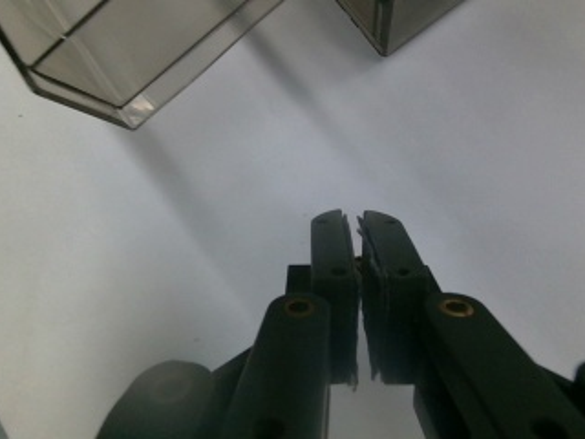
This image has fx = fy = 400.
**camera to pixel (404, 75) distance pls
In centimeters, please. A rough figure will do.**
From the viewpoint of this photo, pixel (404, 75) is 16 cm away.

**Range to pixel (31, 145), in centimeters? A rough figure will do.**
Pixel (31, 145) appears at a camera distance of 19 cm.

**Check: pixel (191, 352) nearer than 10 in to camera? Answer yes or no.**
Yes.

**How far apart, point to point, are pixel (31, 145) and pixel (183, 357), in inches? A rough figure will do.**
Going straight from pixel (31, 145) to pixel (183, 357) covers 5 in.

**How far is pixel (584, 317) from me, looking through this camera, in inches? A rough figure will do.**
In camera coordinates, pixel (584, 317) has a depth of 5 in.

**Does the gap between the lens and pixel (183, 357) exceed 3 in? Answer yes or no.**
Yes.

